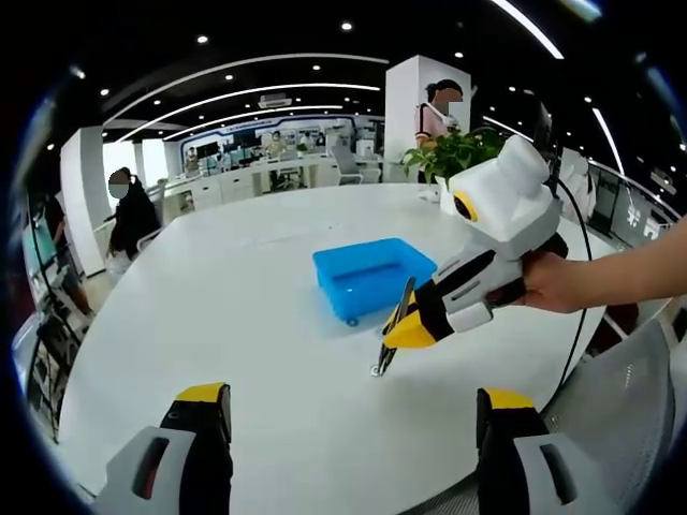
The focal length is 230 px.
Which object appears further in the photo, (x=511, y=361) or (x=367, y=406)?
(x=511, y=361)

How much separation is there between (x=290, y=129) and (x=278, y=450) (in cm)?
543.2

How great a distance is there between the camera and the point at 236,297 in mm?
351

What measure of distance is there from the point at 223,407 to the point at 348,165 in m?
2.533

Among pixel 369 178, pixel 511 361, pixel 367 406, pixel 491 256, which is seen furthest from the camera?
pixel 369 178

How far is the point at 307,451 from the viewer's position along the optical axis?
164 millimetres

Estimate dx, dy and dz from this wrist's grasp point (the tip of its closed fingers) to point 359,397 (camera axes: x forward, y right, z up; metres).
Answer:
(0.103, 0.000, -0.070)

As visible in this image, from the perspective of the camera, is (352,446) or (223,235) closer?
(352,446)

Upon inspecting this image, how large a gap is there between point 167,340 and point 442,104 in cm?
172.1

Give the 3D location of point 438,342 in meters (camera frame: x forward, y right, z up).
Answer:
(0.279, 0.109, -0.087)

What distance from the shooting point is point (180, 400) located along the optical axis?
6.3 cm

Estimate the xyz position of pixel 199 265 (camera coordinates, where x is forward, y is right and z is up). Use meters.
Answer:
(0.440, -0.369, 0.028)

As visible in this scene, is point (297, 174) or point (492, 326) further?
point (297, 174)

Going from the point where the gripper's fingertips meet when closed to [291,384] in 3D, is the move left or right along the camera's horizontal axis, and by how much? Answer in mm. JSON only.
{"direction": "left", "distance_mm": 76}

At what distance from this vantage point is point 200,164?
3.331 m

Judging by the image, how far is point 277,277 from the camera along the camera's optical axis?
0.405 m

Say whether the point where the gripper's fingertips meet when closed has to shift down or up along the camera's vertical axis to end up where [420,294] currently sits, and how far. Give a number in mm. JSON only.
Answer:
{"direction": "up", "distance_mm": 43}

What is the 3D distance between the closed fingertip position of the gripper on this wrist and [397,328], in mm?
78

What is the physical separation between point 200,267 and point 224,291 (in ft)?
0.483

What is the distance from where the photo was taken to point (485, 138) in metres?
0.532

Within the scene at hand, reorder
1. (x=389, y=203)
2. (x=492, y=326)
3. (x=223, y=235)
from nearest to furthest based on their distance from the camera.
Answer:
(x=492, y=326)
(x=223, y=235)
(x=389, y=203)

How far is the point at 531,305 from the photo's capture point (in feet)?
0.556

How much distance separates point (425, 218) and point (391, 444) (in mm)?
645

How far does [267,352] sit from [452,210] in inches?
28.80

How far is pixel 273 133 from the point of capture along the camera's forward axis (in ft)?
13.093

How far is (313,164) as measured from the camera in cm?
262.1

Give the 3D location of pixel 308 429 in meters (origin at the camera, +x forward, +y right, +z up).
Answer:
(0.184, -0.047, -0.150)
